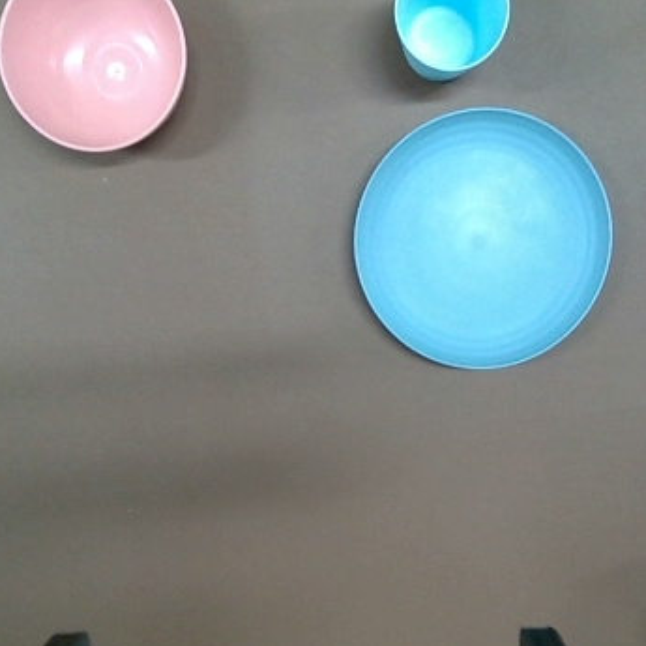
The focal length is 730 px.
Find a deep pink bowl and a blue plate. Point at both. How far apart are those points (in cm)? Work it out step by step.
Deep pink bowl: at (92, 36), depth ≈ 55.1 cm
Blue plate: at (484, 218), depth ≈ 58.1 cm
Difference in the image plane ≈ 33.3 cm
Depth difference = 58.1 - 55.1 = 3.0 cm
Distance = sqrt(difference in the image plane^2 + depth difference^2) = sqrt(33.3^2 + 3.0^2) = 33.4 cm
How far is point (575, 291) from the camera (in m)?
0.586
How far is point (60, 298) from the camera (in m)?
0.599
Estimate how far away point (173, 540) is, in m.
0.632
